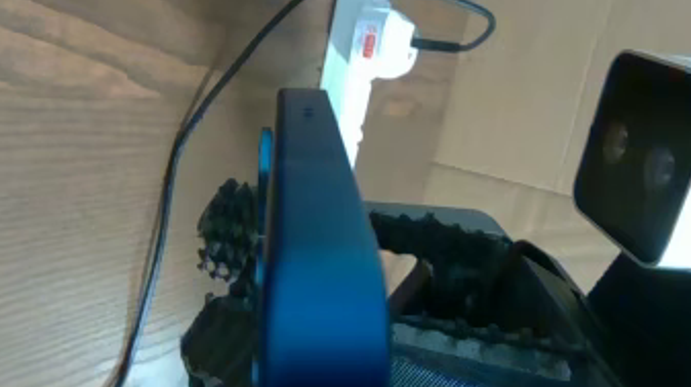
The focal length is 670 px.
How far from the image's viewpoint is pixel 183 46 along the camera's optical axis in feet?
1.179

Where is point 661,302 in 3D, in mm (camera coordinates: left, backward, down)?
(-75, -164, 26)

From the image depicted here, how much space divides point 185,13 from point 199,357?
0.272m

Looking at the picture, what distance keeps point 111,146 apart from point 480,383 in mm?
256

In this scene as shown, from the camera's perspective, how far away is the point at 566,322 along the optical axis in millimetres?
157

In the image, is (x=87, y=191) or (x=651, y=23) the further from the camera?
(x=651, y=23)

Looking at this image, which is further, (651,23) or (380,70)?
(651,23)

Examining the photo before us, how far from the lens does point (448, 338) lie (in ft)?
0.424

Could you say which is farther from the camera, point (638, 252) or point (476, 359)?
point (638, 252)

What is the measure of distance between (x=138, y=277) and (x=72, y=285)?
0.178 feet

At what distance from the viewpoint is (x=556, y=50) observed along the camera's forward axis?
88.2 cm

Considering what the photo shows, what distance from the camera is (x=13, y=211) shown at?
0.911ft

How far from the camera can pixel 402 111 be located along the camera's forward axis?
764 mm

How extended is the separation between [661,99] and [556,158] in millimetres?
771

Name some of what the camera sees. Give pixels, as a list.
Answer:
- phone [322, 308]

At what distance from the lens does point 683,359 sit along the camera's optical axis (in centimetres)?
15.4

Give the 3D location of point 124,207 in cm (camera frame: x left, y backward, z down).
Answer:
(11.8, -34.7, 0.8)

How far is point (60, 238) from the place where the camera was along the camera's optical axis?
309 mm
